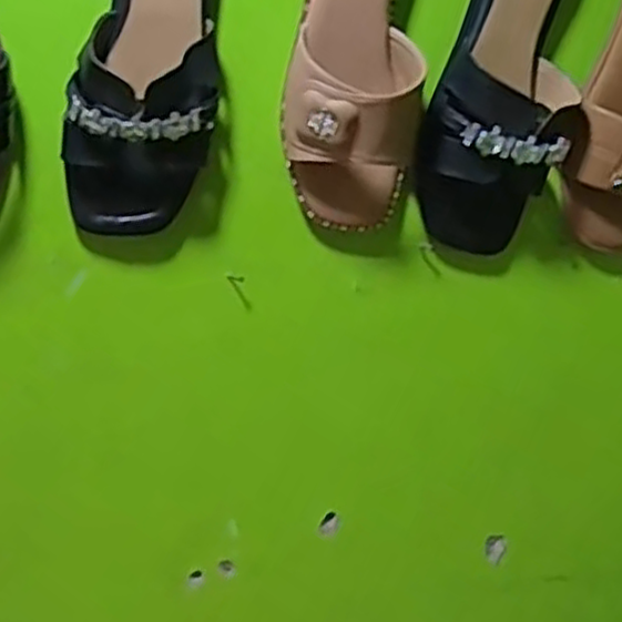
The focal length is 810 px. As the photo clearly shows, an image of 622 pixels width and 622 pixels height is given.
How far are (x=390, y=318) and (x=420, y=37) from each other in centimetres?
21.2

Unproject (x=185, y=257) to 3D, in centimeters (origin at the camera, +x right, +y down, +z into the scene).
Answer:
(-9.0, -3.8, 57.9)

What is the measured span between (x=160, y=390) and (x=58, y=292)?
10.9 cm

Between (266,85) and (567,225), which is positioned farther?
(567,225)

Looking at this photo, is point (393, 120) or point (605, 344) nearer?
point (393, 120)

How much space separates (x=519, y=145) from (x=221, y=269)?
238mm

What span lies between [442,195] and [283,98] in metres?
0.143

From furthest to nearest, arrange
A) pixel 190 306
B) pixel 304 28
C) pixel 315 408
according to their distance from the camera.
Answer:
pixel 315 408 > pixel 190 306 > pixel 304 28

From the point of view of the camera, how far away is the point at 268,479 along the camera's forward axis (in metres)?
0.666

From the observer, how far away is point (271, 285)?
0.599m

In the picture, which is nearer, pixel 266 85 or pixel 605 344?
pixel 266 85

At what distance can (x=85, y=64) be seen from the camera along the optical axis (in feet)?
1.599

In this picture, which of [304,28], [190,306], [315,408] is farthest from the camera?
[315,408]

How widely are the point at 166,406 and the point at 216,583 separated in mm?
163

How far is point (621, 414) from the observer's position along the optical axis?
717 millimetres

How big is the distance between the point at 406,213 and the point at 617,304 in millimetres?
202

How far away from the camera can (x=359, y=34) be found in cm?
54.5

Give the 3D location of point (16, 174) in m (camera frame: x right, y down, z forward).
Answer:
(-0.198, -0.091, 0.529)

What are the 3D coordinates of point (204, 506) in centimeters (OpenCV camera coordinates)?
(-8.6, 15.7, 65.9)

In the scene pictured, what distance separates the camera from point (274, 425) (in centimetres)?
65.1

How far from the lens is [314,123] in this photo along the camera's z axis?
1.831ft

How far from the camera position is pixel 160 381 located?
0.606m

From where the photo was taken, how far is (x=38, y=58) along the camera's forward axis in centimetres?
49.3
